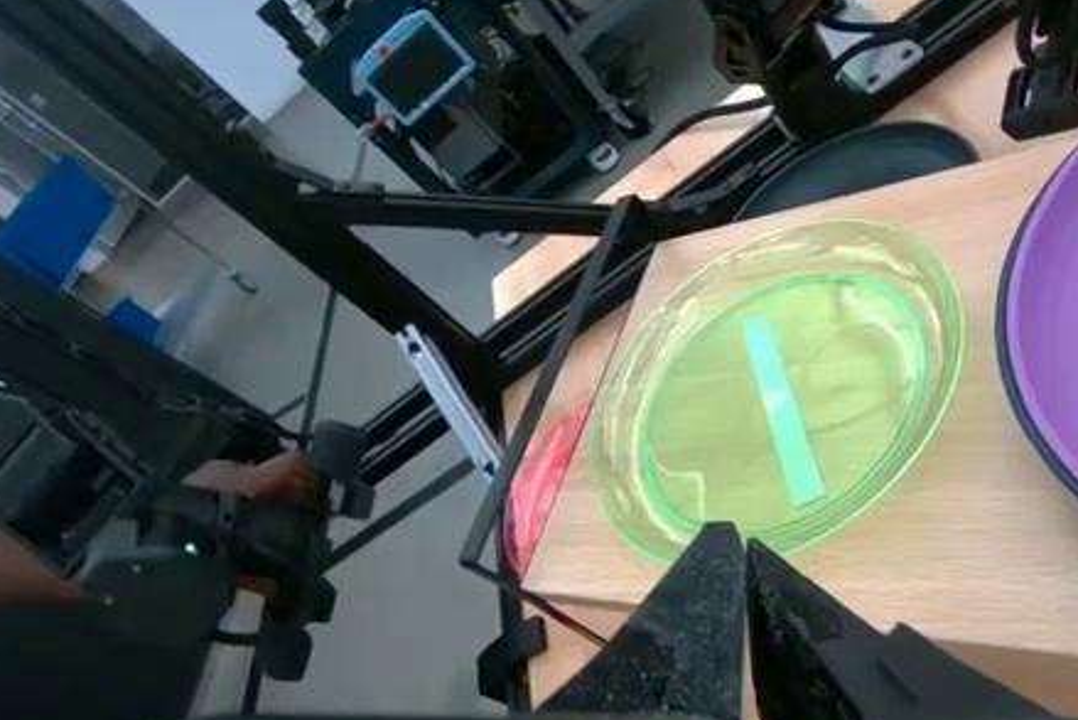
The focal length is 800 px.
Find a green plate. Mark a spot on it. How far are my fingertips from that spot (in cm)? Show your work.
Where the fingertips would meet: pixel (727, 550), depth ≈ 10.9 cm
Green plate: pixel (777, 394), depth ≈ 30.6 cm
Ahead = object depth − fingertip depth = 30.6 − 10.9 = 19.7 cm
Right of the fingertips ≈ 3.8 cm
Down from the fingertips ≈ -2.6 cm
Distance = √(ahead² + right² + down²) = √(19.7² + 3.8² + (-2.6)²) = 20.2 cm
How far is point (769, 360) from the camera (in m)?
0.318
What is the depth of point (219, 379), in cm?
389.7
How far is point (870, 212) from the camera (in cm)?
33.2
